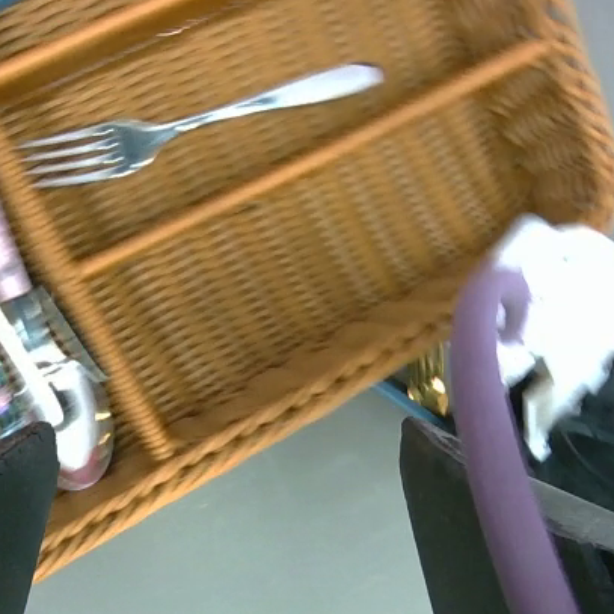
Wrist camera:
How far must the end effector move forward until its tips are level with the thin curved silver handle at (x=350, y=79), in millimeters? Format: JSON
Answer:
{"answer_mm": 236}
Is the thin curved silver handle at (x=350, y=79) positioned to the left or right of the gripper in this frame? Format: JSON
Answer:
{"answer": "right"}
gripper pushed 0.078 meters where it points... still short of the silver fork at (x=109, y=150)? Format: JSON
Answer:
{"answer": true}
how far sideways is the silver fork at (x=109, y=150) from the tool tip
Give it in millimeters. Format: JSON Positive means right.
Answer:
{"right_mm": -58}
